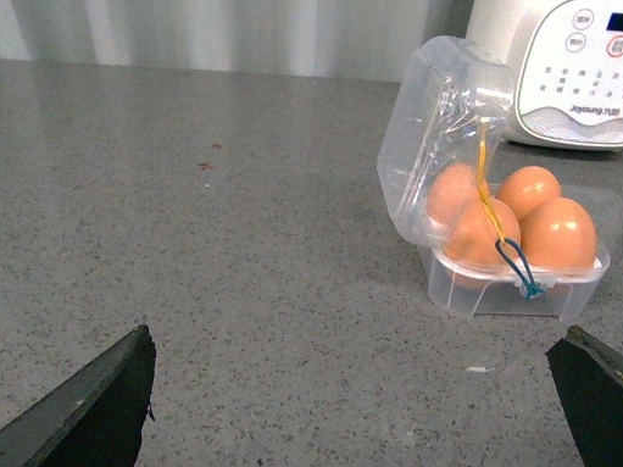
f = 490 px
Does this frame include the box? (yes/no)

yes

